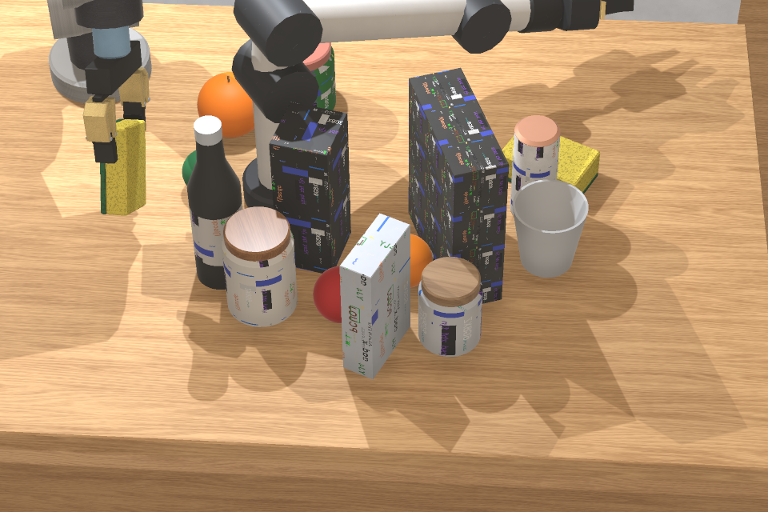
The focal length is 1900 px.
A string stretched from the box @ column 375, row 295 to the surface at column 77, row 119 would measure two feet.
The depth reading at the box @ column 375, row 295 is seven feet.
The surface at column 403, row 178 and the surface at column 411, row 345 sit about one foot from each other.
